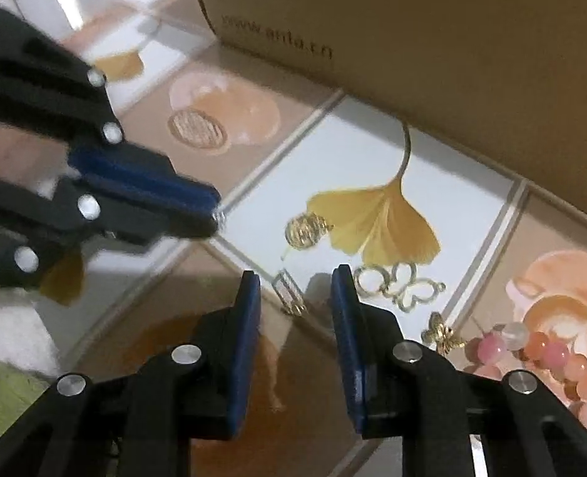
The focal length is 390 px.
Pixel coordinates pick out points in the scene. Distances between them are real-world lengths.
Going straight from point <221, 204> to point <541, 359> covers fourteen centimetres.
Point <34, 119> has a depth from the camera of twelve centimetres.
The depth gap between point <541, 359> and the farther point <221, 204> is five centimetres.
